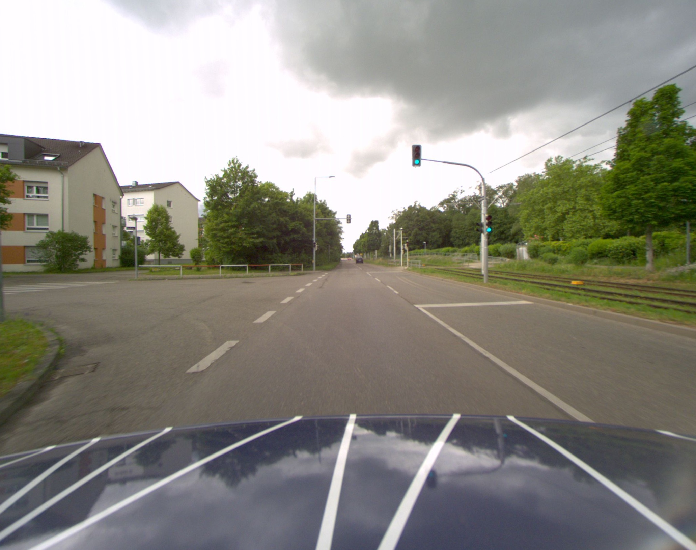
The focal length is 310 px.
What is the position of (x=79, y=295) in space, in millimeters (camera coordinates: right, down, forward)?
(-12190, 889, 14223)

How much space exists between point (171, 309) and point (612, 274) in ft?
74.4

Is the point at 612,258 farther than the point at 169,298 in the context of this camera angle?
Yes

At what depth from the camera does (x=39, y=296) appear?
45.1 feet

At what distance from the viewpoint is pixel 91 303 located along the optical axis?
39.0ft

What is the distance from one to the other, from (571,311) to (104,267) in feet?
132

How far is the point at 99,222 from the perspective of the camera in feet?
104

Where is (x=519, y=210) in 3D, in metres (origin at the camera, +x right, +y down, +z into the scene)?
(39.01, -14.68, 68.49)

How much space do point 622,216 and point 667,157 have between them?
3199 millimetres

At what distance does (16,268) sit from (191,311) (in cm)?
2773

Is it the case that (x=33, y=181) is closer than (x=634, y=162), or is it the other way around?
(x=634, y=162)

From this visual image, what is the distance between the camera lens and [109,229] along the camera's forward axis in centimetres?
3402

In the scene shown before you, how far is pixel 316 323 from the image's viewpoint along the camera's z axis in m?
7.83

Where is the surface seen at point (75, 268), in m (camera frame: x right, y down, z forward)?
(-22.86, -0.59, 26.21)

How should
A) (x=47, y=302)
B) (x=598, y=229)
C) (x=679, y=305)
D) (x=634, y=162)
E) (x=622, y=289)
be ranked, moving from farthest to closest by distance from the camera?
(x=598, y=229) → (x=634, y=162) → (x=622, y=289) → (x=47, y=302) → (x=679, y=305)

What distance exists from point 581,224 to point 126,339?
6904 cm

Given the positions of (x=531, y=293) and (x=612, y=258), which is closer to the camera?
(x=531, y=293)

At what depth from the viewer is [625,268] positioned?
20.0 meters

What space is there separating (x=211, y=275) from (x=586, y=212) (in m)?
60.0

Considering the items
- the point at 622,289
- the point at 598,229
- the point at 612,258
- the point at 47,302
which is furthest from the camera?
the point at 598,229

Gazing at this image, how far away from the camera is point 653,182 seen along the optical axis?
14822 mm

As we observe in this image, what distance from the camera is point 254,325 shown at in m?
7.76

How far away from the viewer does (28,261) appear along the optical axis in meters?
26.3
